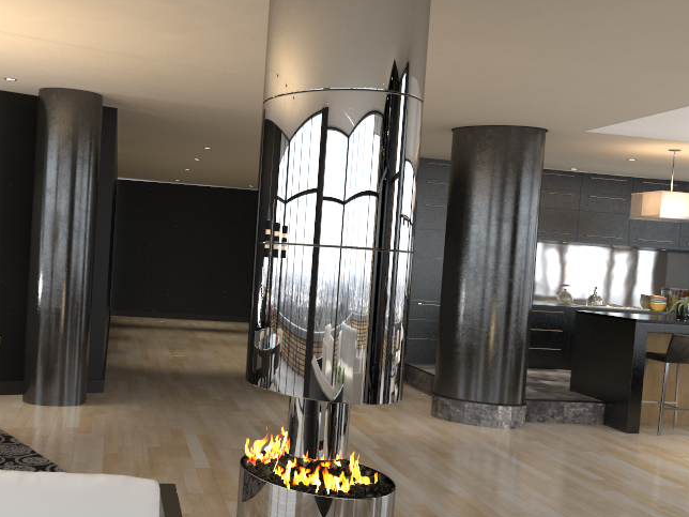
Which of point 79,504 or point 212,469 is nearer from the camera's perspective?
point 79,504

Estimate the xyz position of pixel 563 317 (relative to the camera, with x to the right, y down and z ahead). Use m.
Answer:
(2.76, 0.75, 12.06)

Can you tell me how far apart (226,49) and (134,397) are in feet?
13.0

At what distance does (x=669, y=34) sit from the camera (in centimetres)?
513

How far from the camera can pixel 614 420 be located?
9.06m

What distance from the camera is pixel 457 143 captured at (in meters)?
8.94

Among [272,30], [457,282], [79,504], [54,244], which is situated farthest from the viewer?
[457,282]

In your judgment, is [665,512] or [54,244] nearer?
[665,512]

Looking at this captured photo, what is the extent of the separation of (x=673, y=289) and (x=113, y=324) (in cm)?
934

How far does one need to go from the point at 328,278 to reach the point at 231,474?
286cm

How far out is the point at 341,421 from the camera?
3899 millimetres

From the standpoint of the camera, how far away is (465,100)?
7454mm

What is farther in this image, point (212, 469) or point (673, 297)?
point (673, 297)

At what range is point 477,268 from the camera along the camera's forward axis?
28.5 ft

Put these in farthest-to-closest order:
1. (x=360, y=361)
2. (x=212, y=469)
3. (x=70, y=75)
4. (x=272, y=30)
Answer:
(x=70, y=75), (x=212, y=469), (x=272, y=30), (x=360, y=361)

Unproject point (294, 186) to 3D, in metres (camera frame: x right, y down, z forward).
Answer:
(-0.20, -0.28, 3.71)

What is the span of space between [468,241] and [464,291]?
1.52 ft

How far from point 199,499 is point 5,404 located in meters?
3.34

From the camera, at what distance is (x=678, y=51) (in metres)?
5.49

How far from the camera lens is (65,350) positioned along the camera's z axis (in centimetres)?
808

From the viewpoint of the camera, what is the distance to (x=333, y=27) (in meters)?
3.62

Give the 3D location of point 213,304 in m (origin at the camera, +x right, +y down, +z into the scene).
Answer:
(-2.68, 0.94, 19.21)

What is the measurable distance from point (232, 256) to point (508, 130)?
37.3ft
